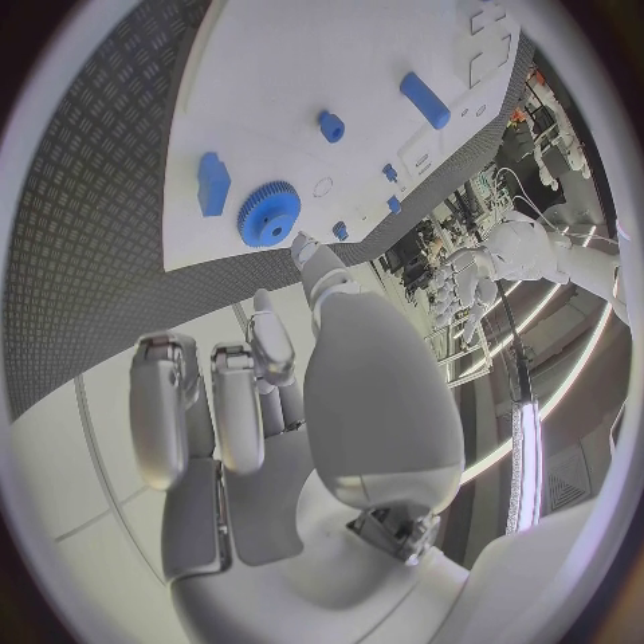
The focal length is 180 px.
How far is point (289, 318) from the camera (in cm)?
107.1
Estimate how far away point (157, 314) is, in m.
0.171
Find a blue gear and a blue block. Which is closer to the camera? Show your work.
Blue gear: pixel (267, 218), depth ≈ 14.4 cm
Blue block: pixel (213, 177), depth ≈ 7.7 cm
Comparison: 7.7 < 14.4
Closer to the camera: blue block
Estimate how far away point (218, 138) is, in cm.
7.5
